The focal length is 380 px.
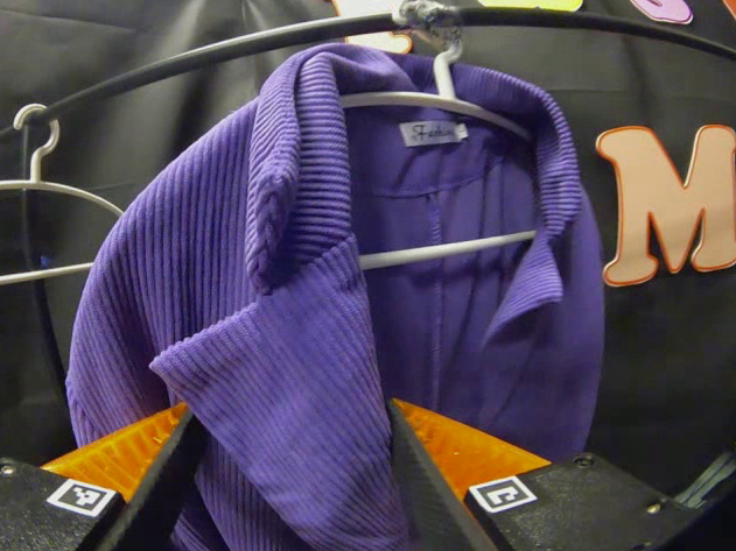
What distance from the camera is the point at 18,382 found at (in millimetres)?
370

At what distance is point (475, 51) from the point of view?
1.808 feet

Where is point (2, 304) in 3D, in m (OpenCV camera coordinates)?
(-0.532, 0.073, 0.355)

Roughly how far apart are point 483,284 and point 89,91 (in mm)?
346

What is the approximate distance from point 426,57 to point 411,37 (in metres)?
0.54

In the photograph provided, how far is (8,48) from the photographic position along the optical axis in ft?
0.85

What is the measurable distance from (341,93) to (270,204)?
0.305ft

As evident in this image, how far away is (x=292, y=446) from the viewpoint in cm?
10.7

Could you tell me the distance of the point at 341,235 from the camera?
116 mm

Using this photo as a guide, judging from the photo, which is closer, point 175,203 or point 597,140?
point 175,203

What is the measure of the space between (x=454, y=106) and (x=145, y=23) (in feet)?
2.39

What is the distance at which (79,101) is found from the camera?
0.21 metres

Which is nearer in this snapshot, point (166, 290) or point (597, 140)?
point (166, 290)

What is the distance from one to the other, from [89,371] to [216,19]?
3.115 ft

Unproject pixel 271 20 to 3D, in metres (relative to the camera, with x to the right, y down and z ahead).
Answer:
(-0.208, -0.722, 0.703)

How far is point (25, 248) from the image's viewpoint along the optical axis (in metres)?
0.23

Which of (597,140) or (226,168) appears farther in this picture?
(597,140)

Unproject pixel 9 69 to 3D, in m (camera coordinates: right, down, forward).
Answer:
(-0.531, -0.352, 0.277)

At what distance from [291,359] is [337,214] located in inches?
2.09

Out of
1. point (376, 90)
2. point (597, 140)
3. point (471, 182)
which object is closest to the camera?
point (376, 90)

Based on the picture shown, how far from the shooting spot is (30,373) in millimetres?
391

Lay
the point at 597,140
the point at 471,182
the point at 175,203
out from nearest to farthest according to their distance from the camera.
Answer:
the point at 175,203
the point at 471,182
the point at 597,140

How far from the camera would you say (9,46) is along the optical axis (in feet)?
0.85
